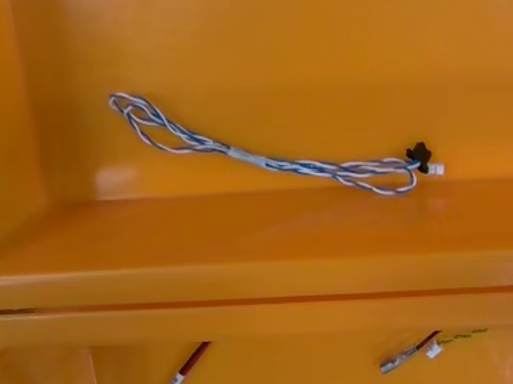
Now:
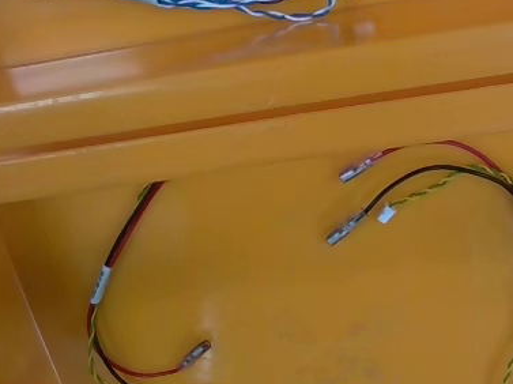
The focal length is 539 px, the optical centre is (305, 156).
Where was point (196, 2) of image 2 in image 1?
[298, 168]
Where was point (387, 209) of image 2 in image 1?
[435, 346]
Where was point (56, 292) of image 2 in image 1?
out of view
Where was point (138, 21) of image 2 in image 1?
[245, 177]
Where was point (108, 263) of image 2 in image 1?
[183, 372]
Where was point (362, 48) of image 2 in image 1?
[456, 254]
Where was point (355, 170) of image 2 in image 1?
hidden
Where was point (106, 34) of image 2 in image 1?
[216, 185]
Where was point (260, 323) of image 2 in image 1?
out of view
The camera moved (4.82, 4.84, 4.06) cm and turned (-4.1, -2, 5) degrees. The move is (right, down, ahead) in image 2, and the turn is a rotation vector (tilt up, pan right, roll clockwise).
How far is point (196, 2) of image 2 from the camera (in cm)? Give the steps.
Match in image 1: (298, 168)
Lens distortion: small
With the camera's turn undone = (298, 168) rotated by (4.1, 2, -5) degrees = (316, 129)
Disparity in y = 129 - 2 = 127 px
Pixels from centre = 129 - 156 = -27 px
Depth = (focal length × move down - pixels from centre × move ahead) / disparity = (539 × 4.84 - (-27) × 4.06) / 127 = (2608.76 - (-109.62)) / 127 = 2718.38 / 127 = 21.4 cm
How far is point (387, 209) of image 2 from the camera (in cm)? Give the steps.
Match in image 1: (435, 346)
Lens distortion: small
With the camera's turn undone = (435, 346) rotated by (4.1, 2, -5) degrees = (466, 293)
Disparity in y = 293 - 209 = 84 px
Pixels from centre = 293 - 156 = 137 px
Depth = (focal length × move down - pixels from centre × move ahead) / disparity = (539 × 4.84 - 137 × 4.06) / 84 = (2608.76 - 556.22) / 84 = 2052.54 / 84 = 24.4 cm
